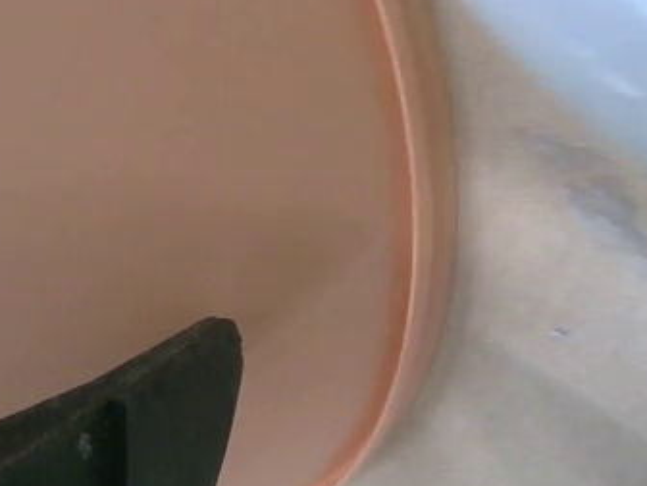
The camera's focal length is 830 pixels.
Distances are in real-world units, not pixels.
The estimated distance from the spot at pixel <495, 91> to the spot at pixel <389, 6> is 1.2in.
The camera depth at the spot at pixel <389, 6> is 7.2in.
Along the camera's viewing axis, the spot at pixel <438, 267> is 7.7in out.
The spot at pixel <518, 465> sits deeper in the scene than the spot at pixel <526, 37>, by 1.3in.
From the viewpoint of this photo, the spot at pixel <495, 91> is 6.9in away.
The spot at pixel <349, 220> sits 7.7in from the camera.
